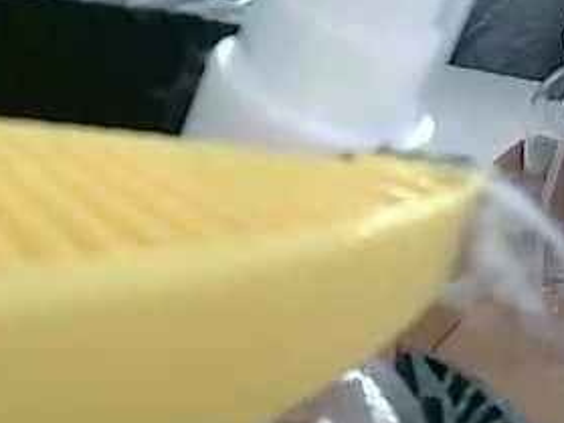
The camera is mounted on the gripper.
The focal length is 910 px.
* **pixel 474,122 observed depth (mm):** 449
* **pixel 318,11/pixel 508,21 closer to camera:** pixel 318,11
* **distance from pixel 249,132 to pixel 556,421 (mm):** 226
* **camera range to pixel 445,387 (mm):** 115
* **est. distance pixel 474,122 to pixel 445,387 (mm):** 347
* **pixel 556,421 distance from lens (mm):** 289
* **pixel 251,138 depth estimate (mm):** 94
